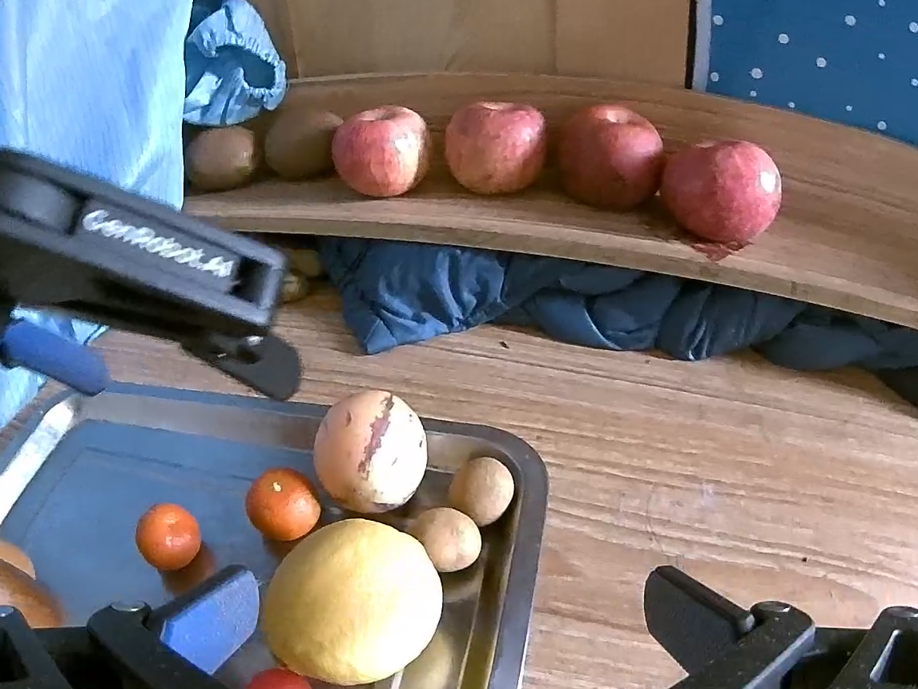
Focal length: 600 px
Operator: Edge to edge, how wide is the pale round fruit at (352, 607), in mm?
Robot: The width across the pale round fruit at (352, 607) works out to 59 mm.
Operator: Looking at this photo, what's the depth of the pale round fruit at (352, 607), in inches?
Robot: The pale round fruit at (352, 607) has a depth from the camera of 7.4 in.
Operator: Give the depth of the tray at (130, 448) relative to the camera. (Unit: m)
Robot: Along the camera's viewing axis, the tray at (130, 448) is 0.307 m out.
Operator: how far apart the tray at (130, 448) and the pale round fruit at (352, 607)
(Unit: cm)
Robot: Measured point to point, the tray at (130, 448) and the pale round fruit at (352, 607) are 19.8 cm apart.
